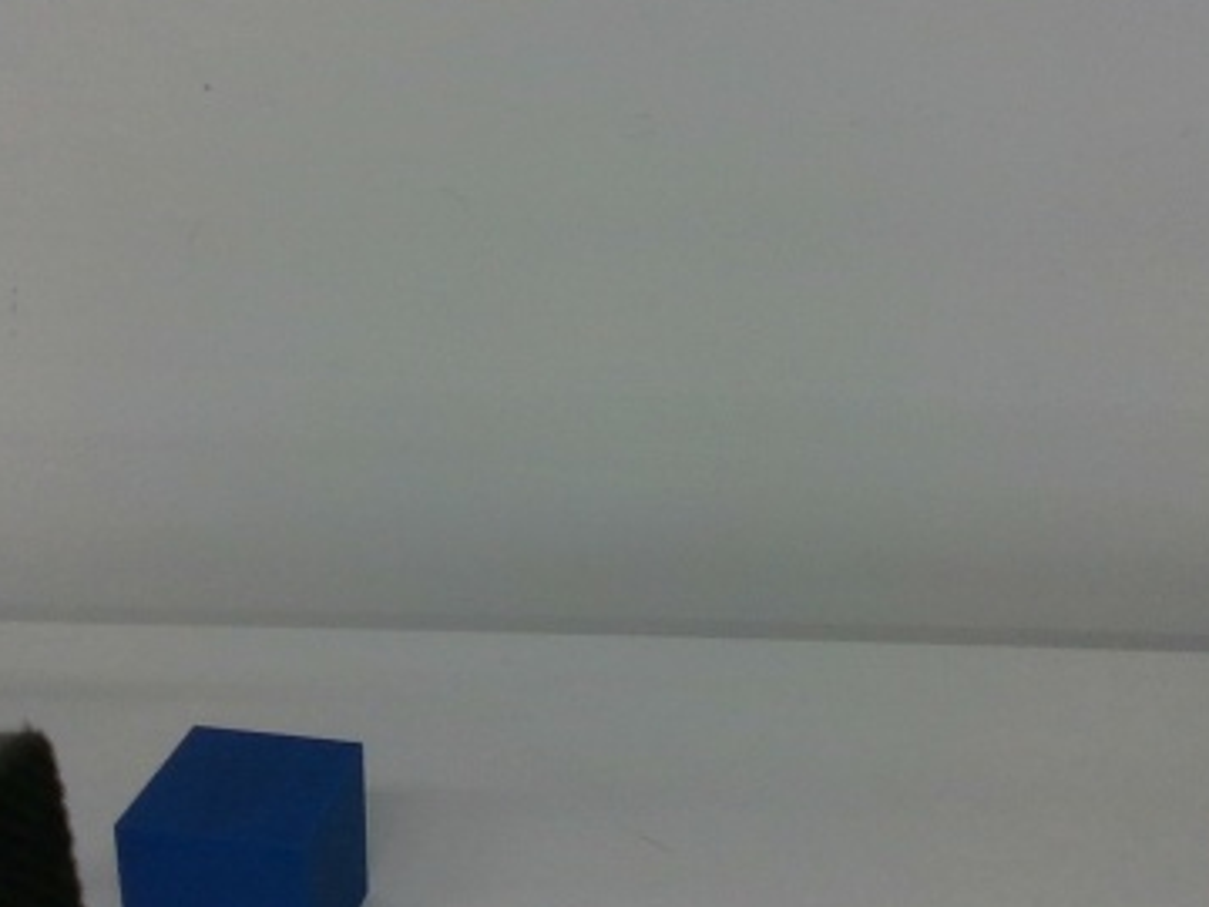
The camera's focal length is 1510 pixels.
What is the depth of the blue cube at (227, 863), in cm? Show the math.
Physical span ~ 6.8 cm
Edge pixels: (120, 852), (363, 878)
Span in the image = sqrt((363 - 120)**2 + (878 - 852)**2) = 244 px
Depth = focal length * physical span / span in the image = 1510 * 6.8 / 244 = 42.1 cm
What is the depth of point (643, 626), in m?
0.66
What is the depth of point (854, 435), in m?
0.62
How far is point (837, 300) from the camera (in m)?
0.60
